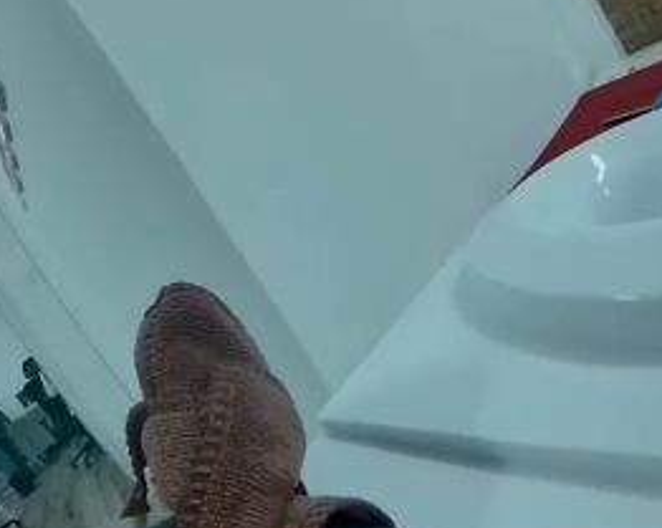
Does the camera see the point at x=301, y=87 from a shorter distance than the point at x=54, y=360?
Yes.
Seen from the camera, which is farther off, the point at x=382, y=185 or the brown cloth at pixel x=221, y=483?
The point at x=382, y=185.
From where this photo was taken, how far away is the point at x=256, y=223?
About 0.328 metres.
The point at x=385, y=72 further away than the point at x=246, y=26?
Yes.
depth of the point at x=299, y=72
About 0.412 metres.
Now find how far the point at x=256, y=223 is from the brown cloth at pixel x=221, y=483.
About 0.268 metres.
